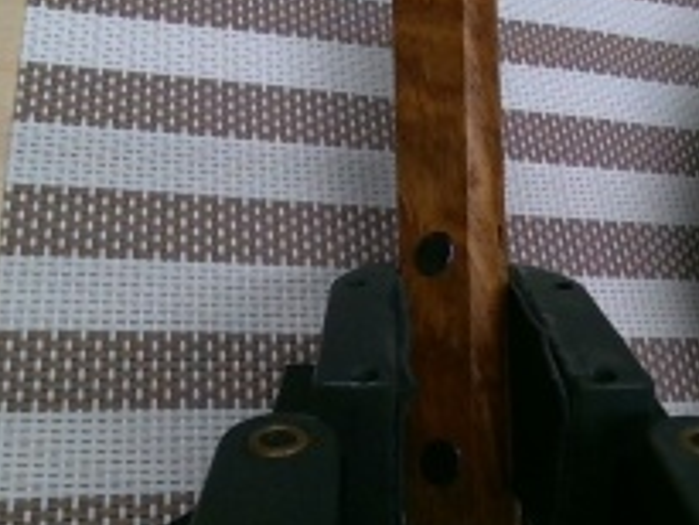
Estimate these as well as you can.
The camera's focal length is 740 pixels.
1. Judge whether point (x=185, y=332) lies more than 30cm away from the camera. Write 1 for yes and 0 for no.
0
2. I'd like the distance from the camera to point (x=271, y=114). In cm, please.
It's roughly 12.8cm from the lens.
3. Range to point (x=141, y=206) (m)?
It's about 0.116m away.
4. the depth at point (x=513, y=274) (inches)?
3.7in.
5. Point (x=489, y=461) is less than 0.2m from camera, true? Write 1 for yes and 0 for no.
1
